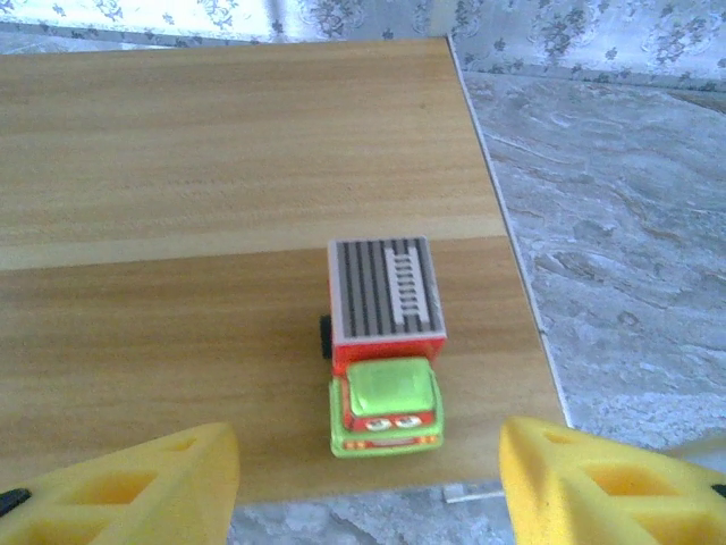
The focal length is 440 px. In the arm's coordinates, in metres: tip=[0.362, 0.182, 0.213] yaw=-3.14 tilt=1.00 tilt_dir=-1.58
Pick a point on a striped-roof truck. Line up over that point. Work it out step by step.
Striped-roof truck: pixel (383, 361)
Where the gripper would land: (368, 461)
Error right in the picture ≈ 0.004 m
Error up in the picture ≈ 0.019 m
Picture right, in the arm's axes = (cos(yaw), sin(yaw)) = (cos(-3.14), sin(-3.14)) = (-1.000, -0.002)
Picture up, in the arm's axes = (-sin(yaw), cos(yaw)) = (0.002, -1.000)
Move = error right × picture right + error up × picture up = 0.004 × (-1.000, -0.002) + 0.019 × (0.002, -1.000) = (-0.004, -0.019) m
New position = tip + move = (0.362, 0.182) + (-0.004, -0.019) = (0.358, 0.163) m
Length of the move = √((-0.004)² + (-0.019)²) = 0.019 m
Lined up already (within 0.02 m)? 0.019 < 0.02, so yes
